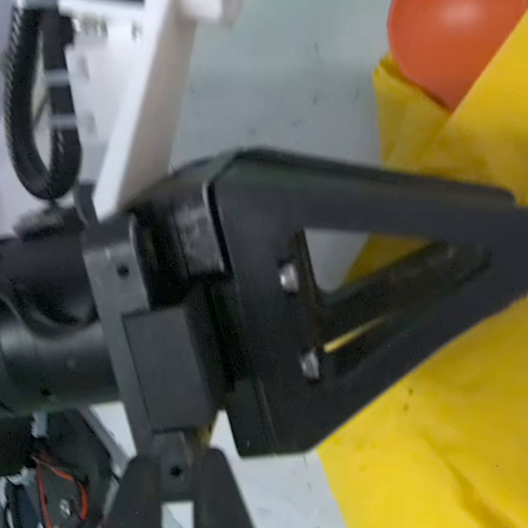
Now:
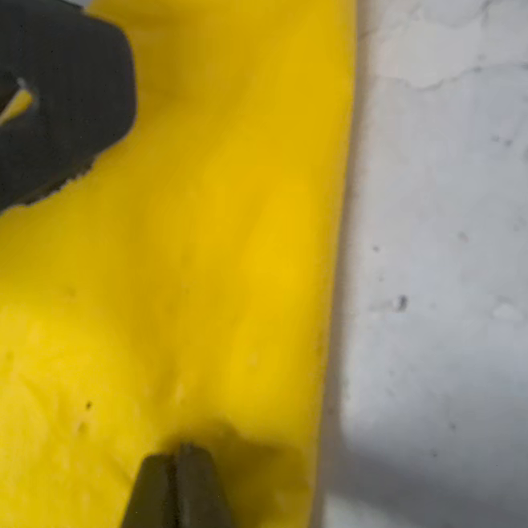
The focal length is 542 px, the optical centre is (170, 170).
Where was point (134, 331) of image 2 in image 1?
hidden
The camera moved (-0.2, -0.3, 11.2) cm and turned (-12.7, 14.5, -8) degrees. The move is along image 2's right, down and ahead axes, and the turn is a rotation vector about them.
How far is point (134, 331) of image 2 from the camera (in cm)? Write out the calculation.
Same point in image 1: hidden, so can't triangulate
Depth by eye ≈ 10.1 cm
